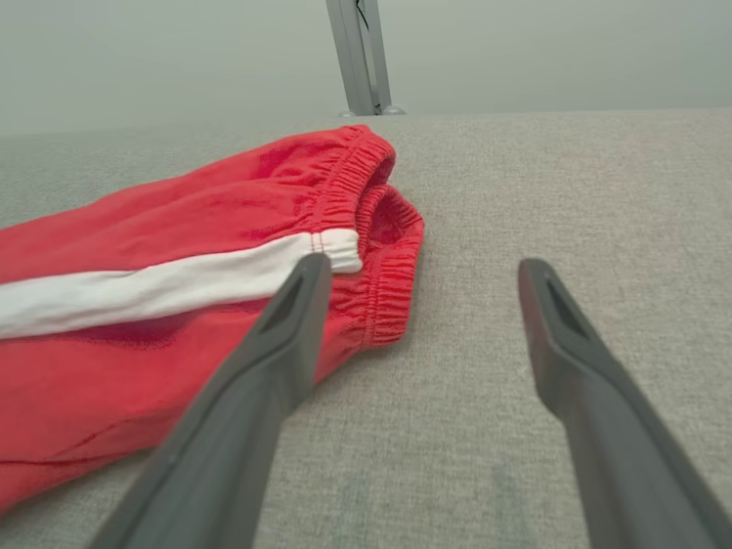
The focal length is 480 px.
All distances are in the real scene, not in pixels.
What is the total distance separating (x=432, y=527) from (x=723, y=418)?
4.13 inches

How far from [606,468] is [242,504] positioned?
0.05 metres

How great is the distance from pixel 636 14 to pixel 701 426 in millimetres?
561

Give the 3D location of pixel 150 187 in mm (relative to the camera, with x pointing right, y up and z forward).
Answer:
(-99, 41, 233)

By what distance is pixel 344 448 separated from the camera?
6.82 inches

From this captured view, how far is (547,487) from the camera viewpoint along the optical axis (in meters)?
0.15

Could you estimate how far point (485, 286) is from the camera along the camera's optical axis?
21.3 cm

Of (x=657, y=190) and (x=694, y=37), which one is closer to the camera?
(x=657, y=190)

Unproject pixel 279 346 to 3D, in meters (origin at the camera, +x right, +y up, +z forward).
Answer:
(-0.014, -0.012, 0.084)

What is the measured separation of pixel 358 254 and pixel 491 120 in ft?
0.76

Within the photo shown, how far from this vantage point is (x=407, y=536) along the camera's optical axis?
150mm

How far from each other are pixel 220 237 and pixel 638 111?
1.070 feet

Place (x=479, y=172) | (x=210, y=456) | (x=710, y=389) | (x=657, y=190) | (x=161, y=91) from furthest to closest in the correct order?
(x=161, y=91)
(x=479, y=172)
(x=657, y=190)
(x=710, y=389)
(x=210, y=456)

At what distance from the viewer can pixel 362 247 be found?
7.73 inches

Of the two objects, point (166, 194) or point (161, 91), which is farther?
point (161, 91)

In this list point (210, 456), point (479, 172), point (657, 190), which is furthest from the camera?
point (479, 172)

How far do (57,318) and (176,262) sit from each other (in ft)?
0.15

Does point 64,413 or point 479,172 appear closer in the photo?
point 64,413

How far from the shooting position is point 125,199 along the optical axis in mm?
227

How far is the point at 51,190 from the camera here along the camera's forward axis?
373 mm

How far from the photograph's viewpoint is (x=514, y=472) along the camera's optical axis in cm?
15.4

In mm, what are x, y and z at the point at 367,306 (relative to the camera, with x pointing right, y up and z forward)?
(1, -12, 182)

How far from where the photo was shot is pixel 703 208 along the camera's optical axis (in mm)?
229
